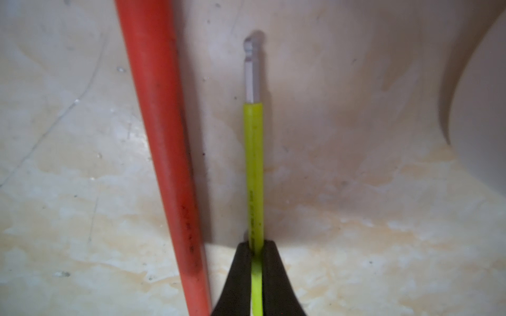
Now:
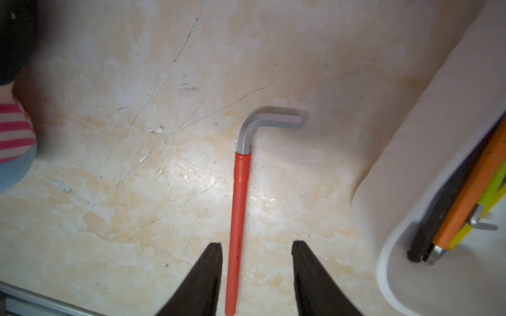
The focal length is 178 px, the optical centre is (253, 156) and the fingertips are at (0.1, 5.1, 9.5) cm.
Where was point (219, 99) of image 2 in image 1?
out of view
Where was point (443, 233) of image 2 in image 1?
out of view
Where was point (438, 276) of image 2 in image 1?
out of view
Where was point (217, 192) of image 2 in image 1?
[111, 105]
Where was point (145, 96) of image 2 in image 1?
out of view
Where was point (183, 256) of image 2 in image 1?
[90, 256]
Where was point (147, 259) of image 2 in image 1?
[22, 269]
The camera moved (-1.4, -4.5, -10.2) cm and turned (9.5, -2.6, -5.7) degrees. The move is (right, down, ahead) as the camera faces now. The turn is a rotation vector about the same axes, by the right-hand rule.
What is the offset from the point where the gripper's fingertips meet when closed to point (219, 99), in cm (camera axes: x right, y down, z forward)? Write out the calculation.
Same point in image 1: out of view, so can't triangulate
Depth by eye ≈ 15.1 cm
Right of the camera ≈ -2.9 cm
Down from the camera ≈ -4.5 cm
From the fingertips = (right, down, depth) − fingertips = (-2.9, -4.5, 15.1) − (0.1, 5.1, 9.5) = (-3.0, -9.6, 5.6) cm
Between the fingers? no
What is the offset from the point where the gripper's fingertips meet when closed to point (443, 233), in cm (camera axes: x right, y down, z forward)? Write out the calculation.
Same point in image 1: out of view, so can't triangulate
Depth by eye ≈ 16.2 cm
Right of the camera ≈ 17.4 cm
Down from the camera ≈ 6.6 cm
From the fingertips = (right, down, depth) − fingertips = (17.4, 6.6, 16.2) − (0.1, 5.1, 9.5) = (17.3, 1.5, 6.7) cm
Between the fingers? no
